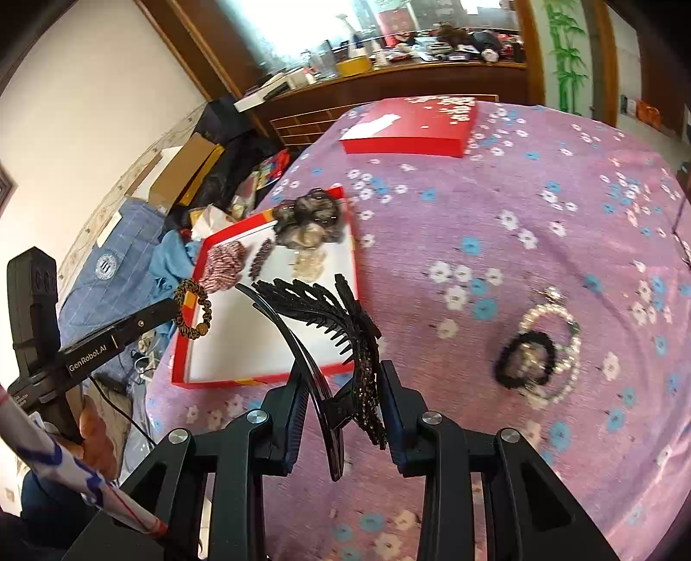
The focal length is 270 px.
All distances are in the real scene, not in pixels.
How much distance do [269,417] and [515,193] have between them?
37.2cm

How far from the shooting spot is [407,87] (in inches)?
23.59

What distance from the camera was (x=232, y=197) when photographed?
1.007 m

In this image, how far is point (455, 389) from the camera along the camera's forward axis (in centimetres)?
20.3

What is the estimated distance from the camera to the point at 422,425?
0.074 meters

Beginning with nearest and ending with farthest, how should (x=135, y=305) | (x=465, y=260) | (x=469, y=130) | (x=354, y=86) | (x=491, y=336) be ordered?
(x=491, y=336) < (x=465, y=260) < (x=469, y=130) < (x=354, y=86) < (x=135, y=305)

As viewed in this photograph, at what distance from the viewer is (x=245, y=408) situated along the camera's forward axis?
0.265m

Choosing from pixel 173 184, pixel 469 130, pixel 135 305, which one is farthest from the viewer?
pixel 135 305

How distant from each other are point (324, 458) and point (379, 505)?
0.219ft

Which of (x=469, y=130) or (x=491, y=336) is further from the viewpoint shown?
(x=469, y=130)

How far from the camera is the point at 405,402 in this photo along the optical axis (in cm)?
8.7

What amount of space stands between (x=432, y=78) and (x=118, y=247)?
4.676ft

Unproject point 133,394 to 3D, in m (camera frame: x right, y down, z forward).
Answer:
(-0.938, 0.437, 0.867)

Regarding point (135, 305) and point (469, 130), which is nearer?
point (469, 130)

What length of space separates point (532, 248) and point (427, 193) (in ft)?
0.535

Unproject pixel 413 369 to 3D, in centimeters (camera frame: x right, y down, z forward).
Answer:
(6.5, 6.4, 22.7)

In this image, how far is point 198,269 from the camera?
394 millimetres

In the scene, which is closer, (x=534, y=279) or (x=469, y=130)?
(x=534, y=279)

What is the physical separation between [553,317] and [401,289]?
0.164 metres

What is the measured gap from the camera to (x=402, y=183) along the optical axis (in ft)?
1.194

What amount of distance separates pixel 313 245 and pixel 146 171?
1.369 m

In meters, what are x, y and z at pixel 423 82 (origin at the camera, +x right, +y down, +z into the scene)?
(0.245, -0.638, 0.564)

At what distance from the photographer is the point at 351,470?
7.73 inches
